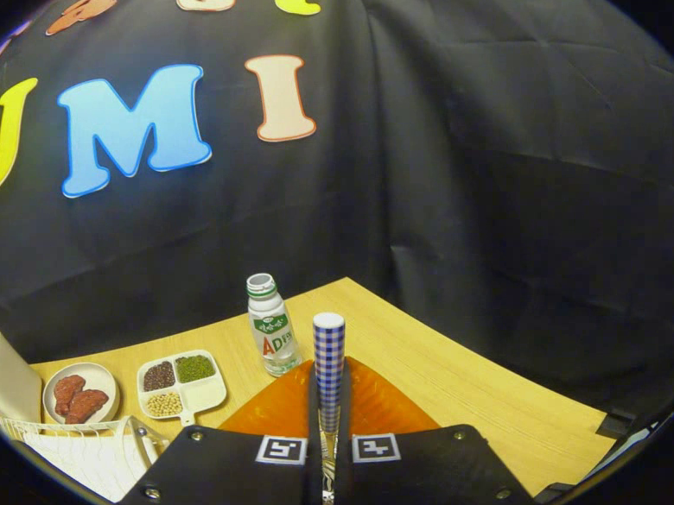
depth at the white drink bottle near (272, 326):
36 cm
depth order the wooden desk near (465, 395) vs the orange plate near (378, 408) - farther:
The wooden desk
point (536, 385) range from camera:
30 cm
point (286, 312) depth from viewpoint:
38 cm
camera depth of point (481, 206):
69 cm
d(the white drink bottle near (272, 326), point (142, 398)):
29 cm
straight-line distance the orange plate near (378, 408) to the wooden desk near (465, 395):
34 cm
